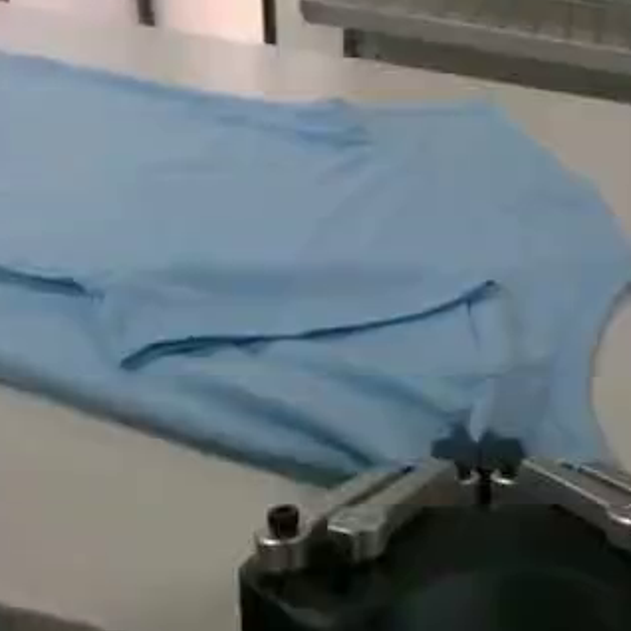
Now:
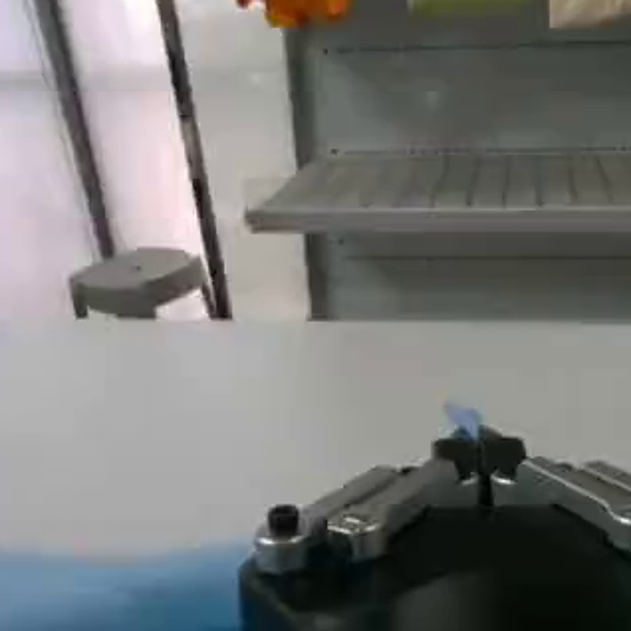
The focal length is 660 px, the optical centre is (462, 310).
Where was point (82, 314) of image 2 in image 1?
hidden
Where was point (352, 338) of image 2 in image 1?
[405, 74]
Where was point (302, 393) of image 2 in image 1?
[369, 95]
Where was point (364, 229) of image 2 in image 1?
[405, 34]
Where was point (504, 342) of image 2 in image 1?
[522, 95]
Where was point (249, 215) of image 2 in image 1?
[303, 3]
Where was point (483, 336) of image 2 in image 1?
[506, 89]
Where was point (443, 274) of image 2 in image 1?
hidden
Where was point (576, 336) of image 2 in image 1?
[577, 100]
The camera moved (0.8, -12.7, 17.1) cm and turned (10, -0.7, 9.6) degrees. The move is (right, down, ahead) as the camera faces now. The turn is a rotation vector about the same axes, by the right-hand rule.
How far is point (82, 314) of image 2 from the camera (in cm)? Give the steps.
Match in image 1: hidden, so can't triangulate
Depth by eye ≈ 152.0 cm
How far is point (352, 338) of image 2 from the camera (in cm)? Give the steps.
Match in image 1: (405, 74)
Lens distortion: small
Corrected for the turn = (405, 74) rotated by (-10, 0.7, -9.6) degrees = (388, 209)
Parallax in y = 209 - 338 = -129 px
Pixels from centre = 209 - 310 = -101 px
Depth = (focal length * move down - pixels from centre * move ahead) / parallax = (660 * (-12.7) - (-101) * 17.1) / (-129) = (-8382 - (-1727.1)) / (-129) = -6654.9 / (-129) = 51.6 cm
